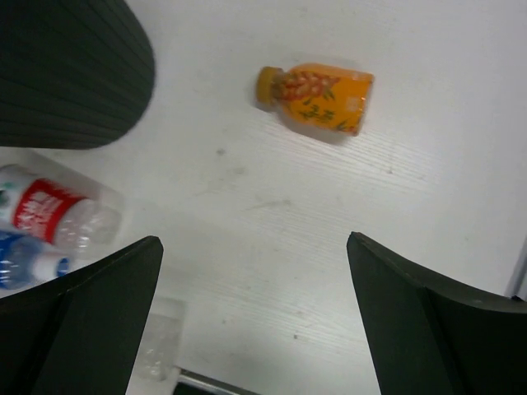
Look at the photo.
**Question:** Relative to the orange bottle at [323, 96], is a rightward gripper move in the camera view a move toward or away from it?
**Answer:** Toward

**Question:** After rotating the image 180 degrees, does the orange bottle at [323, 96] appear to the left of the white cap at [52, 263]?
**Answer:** Yes

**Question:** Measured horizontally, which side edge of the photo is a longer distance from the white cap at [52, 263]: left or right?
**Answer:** Right

